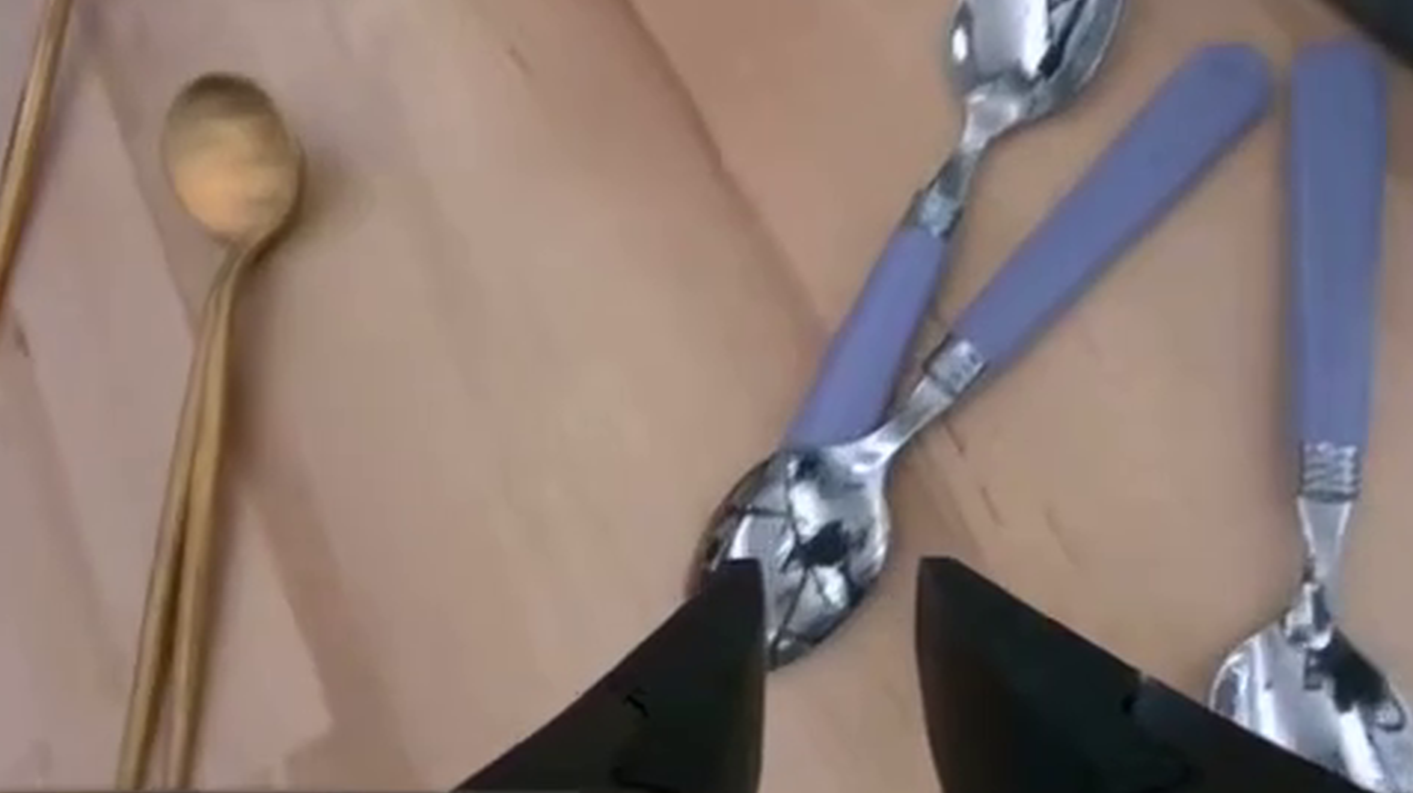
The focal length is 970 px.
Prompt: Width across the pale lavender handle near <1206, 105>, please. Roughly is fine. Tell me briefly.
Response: 16mm

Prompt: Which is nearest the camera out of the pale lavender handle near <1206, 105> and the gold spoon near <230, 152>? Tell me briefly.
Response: Closer: the pale lavender handle

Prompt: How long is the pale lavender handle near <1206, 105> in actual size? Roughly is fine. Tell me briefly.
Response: Probably 85mm.

